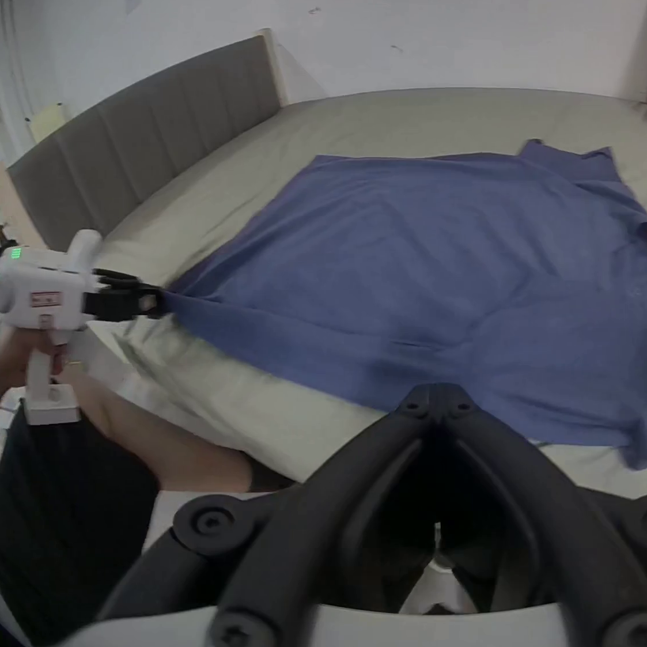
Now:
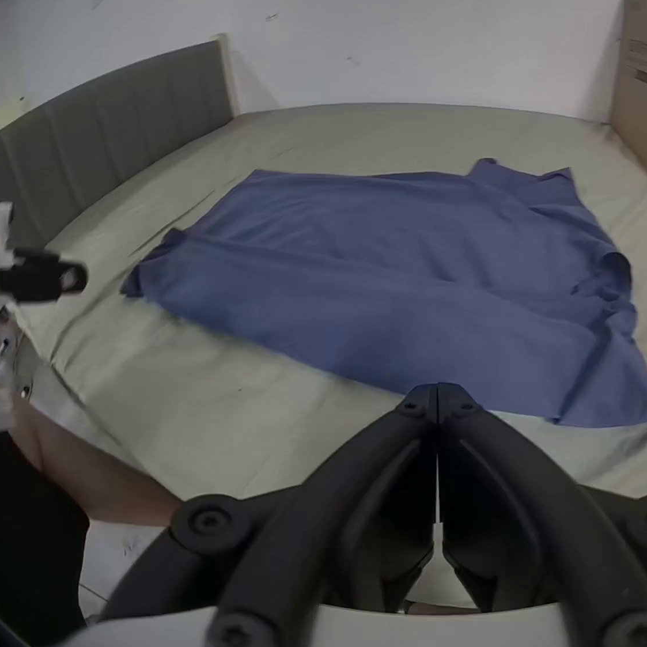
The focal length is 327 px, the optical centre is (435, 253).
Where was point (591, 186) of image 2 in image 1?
[630, 164]
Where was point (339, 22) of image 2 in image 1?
[381, 13]
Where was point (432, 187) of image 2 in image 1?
[485, 167]
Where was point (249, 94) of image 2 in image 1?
[296, 85]
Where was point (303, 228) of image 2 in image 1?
[372, 206]
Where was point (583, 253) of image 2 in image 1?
[622, 224]
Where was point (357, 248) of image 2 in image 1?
[423, 222]
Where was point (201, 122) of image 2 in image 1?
[252, 113]
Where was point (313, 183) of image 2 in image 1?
[375, 166]
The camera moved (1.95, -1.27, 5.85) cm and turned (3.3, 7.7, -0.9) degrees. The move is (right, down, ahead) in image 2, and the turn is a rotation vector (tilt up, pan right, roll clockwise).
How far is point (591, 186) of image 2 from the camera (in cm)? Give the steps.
In image 1: (630, 164)
Lens distortion: too large to triangulate
Estimated depth: about 57.5 cm
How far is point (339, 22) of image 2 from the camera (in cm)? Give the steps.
In image 1: (381, 13)
Lens distortion: too large to triangulate
Estimated depth: about 95.3 cm
